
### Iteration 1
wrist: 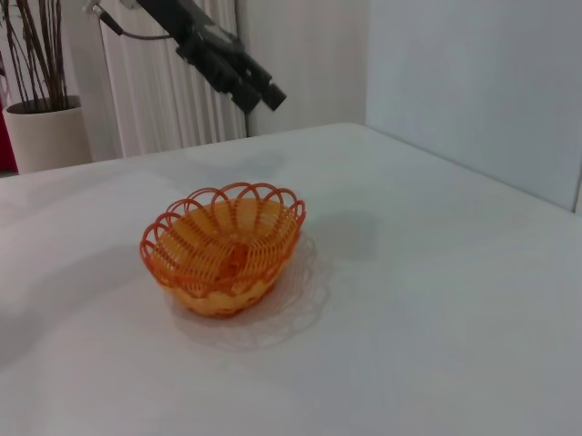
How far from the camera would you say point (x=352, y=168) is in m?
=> about 0.698 metres
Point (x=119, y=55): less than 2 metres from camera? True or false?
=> true
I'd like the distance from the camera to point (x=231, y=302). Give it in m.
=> about 0.395 metres

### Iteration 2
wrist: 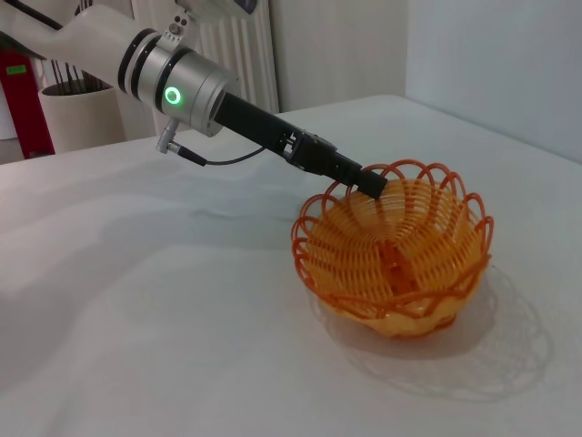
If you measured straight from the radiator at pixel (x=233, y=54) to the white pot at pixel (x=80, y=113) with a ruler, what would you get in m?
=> about 0.642 metres
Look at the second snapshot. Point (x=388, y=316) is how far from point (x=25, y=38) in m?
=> about 0.324 metres
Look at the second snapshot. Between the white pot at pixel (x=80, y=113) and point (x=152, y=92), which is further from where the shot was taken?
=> the white pot at pixel (x=80, y=113)
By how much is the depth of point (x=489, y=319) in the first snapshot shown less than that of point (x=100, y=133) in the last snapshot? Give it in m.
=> 1.636 metres
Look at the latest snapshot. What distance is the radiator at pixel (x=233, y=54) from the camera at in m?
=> about 1.698 metres
